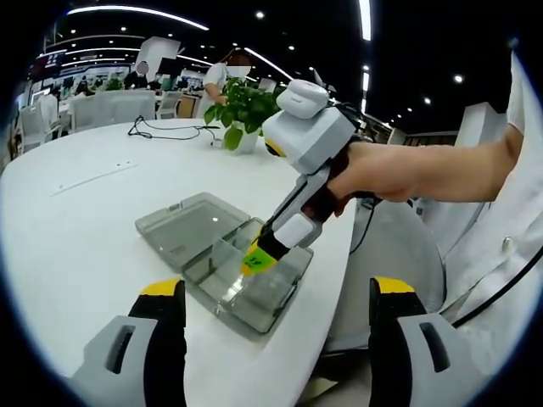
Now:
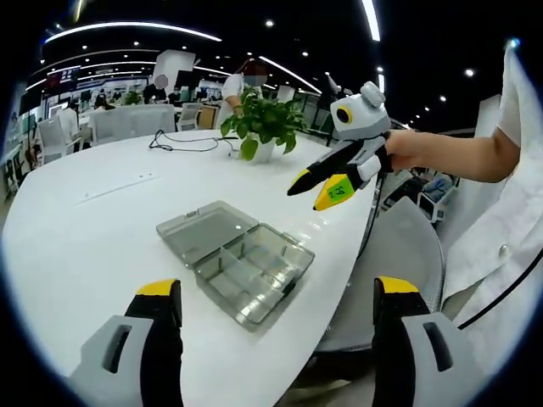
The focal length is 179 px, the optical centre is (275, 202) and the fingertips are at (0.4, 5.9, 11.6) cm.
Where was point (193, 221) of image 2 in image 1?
[177, 215]
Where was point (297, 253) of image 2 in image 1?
[294, 250]
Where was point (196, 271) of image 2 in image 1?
[184, 274]
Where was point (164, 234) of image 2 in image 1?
[144, 230]
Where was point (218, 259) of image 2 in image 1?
[208, 259]
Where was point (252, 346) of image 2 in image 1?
[254, 356]
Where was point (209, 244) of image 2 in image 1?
[196, 242]
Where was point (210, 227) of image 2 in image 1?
[195, 222]
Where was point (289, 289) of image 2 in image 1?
[293, 292]
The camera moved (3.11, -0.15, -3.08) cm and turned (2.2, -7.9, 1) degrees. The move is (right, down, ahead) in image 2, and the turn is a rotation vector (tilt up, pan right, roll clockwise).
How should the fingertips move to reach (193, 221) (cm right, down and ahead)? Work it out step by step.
Same point in image 1: (177, 215)
Lens distortion: too large to triangulate
Depth by eye ≈ 31.3 cm
Right of the camera ≈ -15.4 cm
Down from the camera ≈ 3.6 cm
Offset = (right, down, depth) − fingertips = (-15.4, 3.6, 31.3) − (0.4, 5.9, 11.6) = (-15.8, -2.3, 19.7) cm
If I closed now, would that point be between the fingertips? no
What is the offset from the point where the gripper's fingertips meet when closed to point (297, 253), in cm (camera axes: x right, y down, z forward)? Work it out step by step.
Same point in image 1: (294, 250)
Lens distortion: small
With the camera's turn undone = (294, 250) rotated by (-2.2, 7.9, -1) degrees = (321, 258)
Disparity in x = 321 − 297 = 24 px
Pixels from centre = 321 − 275 = 46 px
Depth = (focal length × move right − pixels from centre × move ahead) ÷ disparity = (179 × 3.11 − 46 × (-3.08)) ÷ 24 = (556.69 − (-141.68)) ÷ 24 = 698.37 ÷ 24 = 29.1 cm
Right of the camera ≈ 3.7 cm
Down from the camera ≈ 8.5 cm
Offset = (right, down, depth) − fingertips = (3.7, 8.5, 29.1) − (0.4, 5.9, 11.6) = (3.3, 2.6, 17.5) cm
If I closed now, would that point be between the fingertips? no
